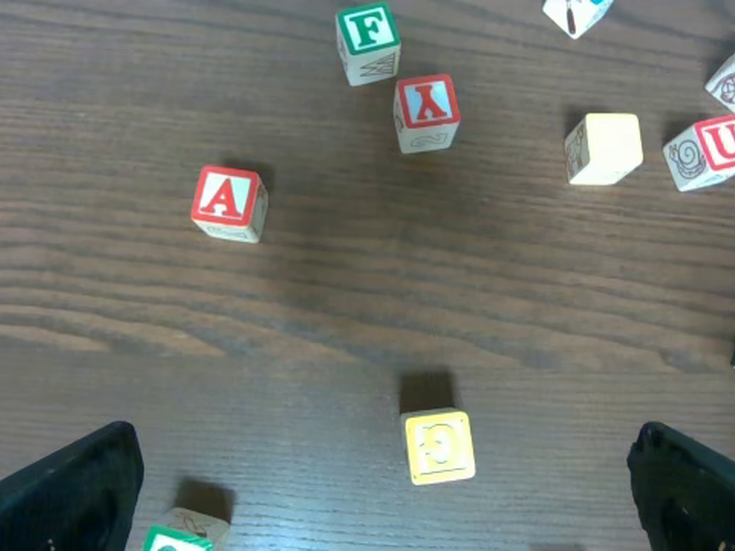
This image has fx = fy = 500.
* **the spot at pixel (262, 322) distance from lens:** 27.0 centimeters
* **camera-to-spot at pixel (218, 230) distance:** 26.2 centimeters
* **the spot at pixel (640, 81) range from camera:** 30.6 centimeters
* **additional distance the spot at pixel (642, 104) beyond the spot at pixel (366, 481):** 4.7 centimeters
* **estimated depth of the spot at pixel (535, 325):** 27.3 centimeters
* **the spot at pixel (648, 401) camera depth:** 26.6 centimeters
* **Distance (the spot at pixel (262, 322), the spot at pixel (535, 325)):** 15.0 centimeters
